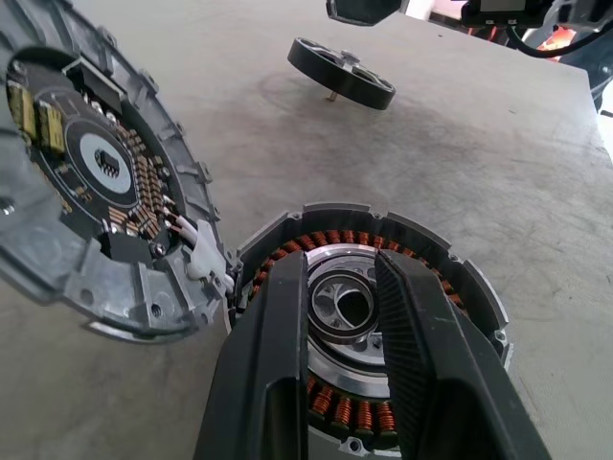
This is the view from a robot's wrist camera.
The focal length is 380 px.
The point at (30, 110) is how far from the point at (170, 442) in m? Number only.
0.085
For the log: distance between the point at (290, 190) and the point at (163, 105) in m? Number only.
0.081
Estimate the distance between the camera and the point at (409, 174). Answer in m. Number only.
0.222
Estimate, in the real 3D scene, the distance from the point at (409, 174) to the point at (558, 149). Answer in m. Number only.
0.153
The point at (290, 190) closer than the point at (558, 149)? Reply YES or NO.
YES.
I need the depth offset of the point at (170, 442) relative to the point at (30, 110), please. Answer in m. Number only.
0.033
